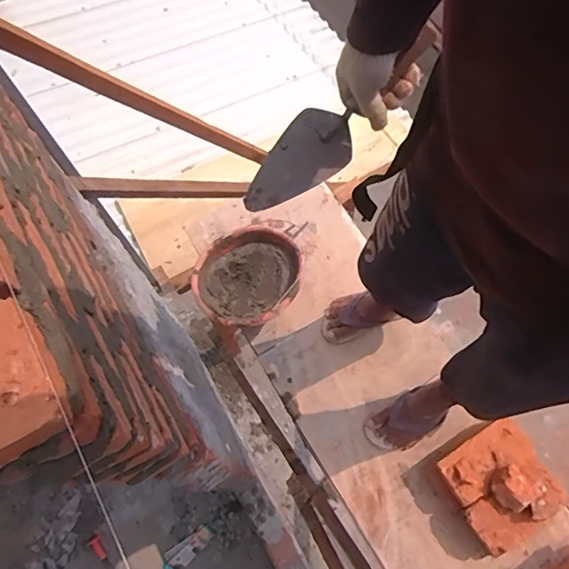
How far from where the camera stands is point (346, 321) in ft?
3.996

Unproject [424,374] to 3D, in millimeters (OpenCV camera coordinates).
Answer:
(338, 219, 1213)

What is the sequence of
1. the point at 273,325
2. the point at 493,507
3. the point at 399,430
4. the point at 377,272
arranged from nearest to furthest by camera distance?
1. the point at 377,272
2. the point at 493,507
3. the point at 399,430
4. the point at 273,325

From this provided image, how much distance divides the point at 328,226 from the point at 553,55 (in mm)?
1078

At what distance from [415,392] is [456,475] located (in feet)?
0.625

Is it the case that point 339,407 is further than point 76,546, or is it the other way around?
point 76,546

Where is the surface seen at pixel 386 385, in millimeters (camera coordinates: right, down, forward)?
(244, 240, 1191)

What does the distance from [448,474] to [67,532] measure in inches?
71.08

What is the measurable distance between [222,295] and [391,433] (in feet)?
1.648

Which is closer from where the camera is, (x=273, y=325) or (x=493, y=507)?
(x=493, y=507)

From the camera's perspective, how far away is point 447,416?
1.164 meters

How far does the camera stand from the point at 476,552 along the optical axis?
1.058 meters

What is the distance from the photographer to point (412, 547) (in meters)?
1.076

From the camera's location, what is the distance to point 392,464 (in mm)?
1128

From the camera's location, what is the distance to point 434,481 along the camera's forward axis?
110.9cm

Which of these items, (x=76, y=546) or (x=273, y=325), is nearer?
(x=273, y=325)

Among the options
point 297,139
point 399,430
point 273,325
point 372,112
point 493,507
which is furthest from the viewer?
point 273,325

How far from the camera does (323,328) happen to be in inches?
48.51

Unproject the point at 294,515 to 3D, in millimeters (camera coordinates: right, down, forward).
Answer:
(44, 1017, 2209)

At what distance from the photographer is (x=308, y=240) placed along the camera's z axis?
1316mm

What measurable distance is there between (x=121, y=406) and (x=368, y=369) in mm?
745

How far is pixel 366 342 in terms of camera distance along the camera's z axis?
121.6 centimetres

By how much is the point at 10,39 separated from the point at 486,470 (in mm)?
1427
